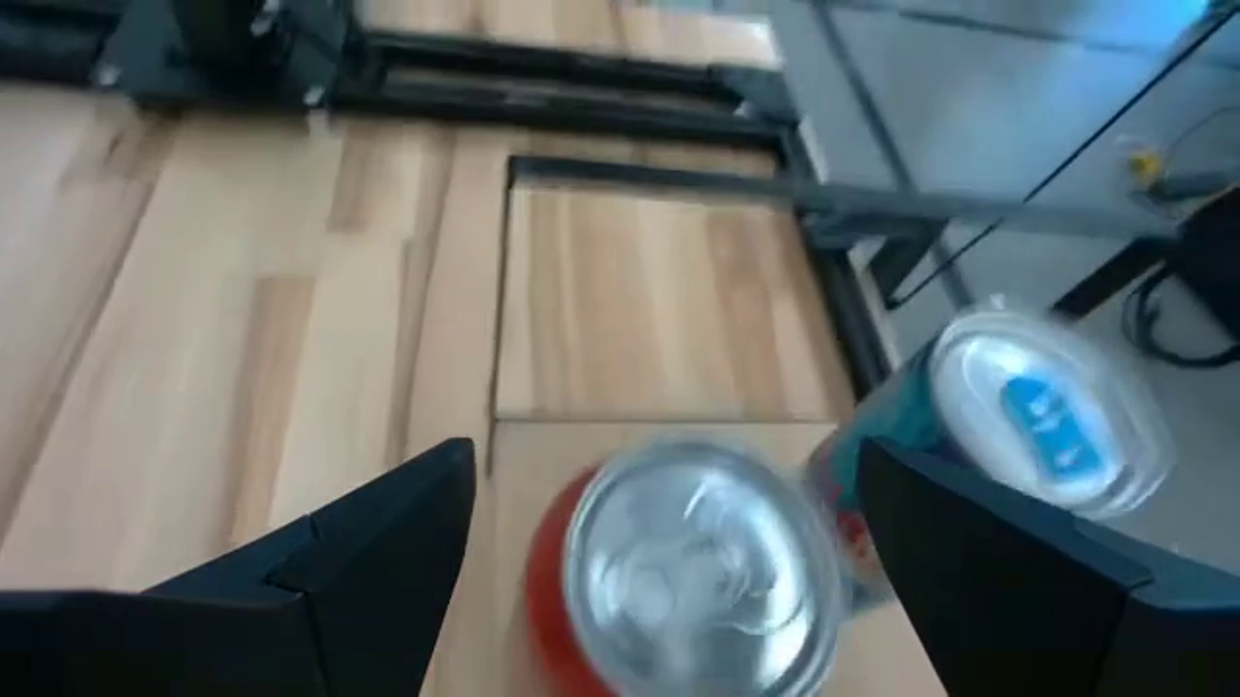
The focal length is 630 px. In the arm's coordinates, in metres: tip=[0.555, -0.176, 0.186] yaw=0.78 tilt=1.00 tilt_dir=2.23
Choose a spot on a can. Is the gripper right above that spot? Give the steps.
Can: pixel (686, 601)
Going straight down, the gripper lands at: (652, 496)
Error right in the image: about 0.005 m
Error up in the image: about -0.019 m
Image right, in the arm's axes = (cos(yaw), sin(yaw)) = (cos(0.78), sin(0.78)) = (0.711, 0.703)
Image up, in the arm's axes = (-sin(yaw), cos(yaw)) = (-0.703, 0.711)
Move = error right * image right + error up * image up = 0.005 * (0.711, 0.703) + (-0.019) * (-0.703, 0.711) = (0.017, -0.010) m
New position = tip + move = (0.555, -0.176) + (0.017, -0.010) = (0.572, -0.186) m
Length of the move = sqrt(0.017^2 + (-0.010)^2) = 0.01972 m
Lined up (within 0.02 m)? 0.01972 < 0.02, so yes
